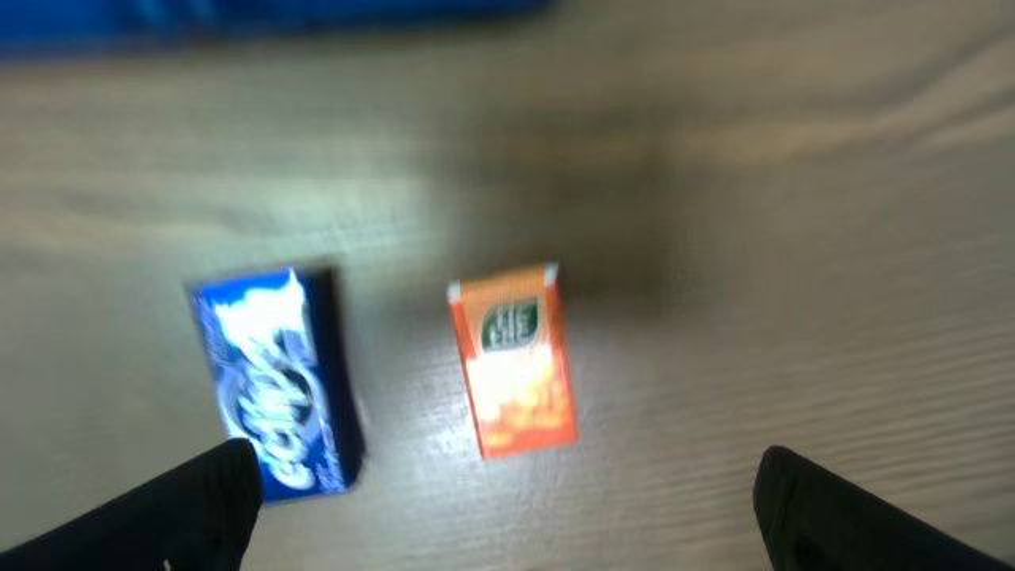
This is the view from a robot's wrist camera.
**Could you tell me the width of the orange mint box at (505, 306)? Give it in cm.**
4 cm

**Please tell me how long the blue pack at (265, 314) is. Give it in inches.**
3 in

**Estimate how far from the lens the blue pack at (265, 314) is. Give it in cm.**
18 cm

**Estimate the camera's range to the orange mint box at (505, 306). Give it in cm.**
18 cm

